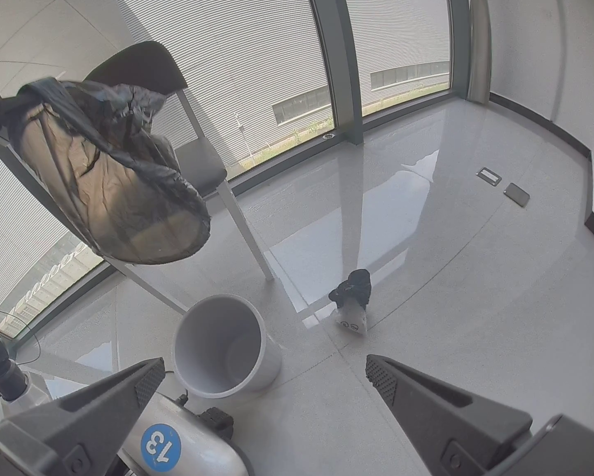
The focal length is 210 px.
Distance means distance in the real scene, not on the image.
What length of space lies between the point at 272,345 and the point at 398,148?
1189mm

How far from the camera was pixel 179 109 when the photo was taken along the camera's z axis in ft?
2.51

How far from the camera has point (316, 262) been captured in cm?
76.1

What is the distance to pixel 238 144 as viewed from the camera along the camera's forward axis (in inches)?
40.47

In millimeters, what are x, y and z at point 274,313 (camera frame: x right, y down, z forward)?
(-68, 243, 660)

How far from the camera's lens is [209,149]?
523 millimetres

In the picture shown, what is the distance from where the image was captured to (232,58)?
0.77 metres

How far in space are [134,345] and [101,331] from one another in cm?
27.5

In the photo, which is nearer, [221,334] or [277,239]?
[221,334]

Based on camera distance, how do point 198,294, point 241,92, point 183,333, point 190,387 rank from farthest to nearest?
point 241,92 > point 198,294 > point 183,333 > point 190,387

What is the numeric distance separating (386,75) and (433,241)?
1.20 metres

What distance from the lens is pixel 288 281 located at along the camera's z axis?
728mm

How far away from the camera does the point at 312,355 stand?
557 mm

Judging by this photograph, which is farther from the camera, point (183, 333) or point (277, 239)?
point (277, 239)

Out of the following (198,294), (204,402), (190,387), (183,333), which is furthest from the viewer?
(198,294)

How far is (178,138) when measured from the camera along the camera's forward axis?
2.715 ft

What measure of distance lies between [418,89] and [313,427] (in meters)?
2.15

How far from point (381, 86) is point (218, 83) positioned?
3.494 feet

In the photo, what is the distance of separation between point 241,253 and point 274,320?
0.33 metres

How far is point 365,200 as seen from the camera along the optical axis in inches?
35.92

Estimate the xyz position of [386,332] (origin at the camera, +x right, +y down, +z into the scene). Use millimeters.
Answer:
(263, 263, 562)

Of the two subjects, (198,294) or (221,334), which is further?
(198,294)

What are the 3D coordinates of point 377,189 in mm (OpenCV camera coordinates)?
(362, -215, 941)
